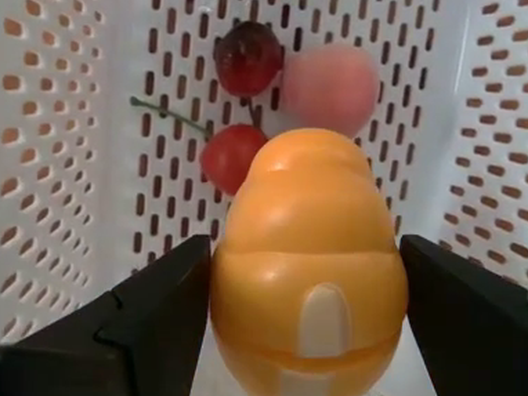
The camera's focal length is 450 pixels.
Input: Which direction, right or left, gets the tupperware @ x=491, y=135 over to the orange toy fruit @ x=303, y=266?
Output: left
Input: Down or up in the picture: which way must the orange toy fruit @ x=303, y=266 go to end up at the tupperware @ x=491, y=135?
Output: up
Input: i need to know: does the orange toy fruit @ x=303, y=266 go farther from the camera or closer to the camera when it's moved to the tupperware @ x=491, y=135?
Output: farther
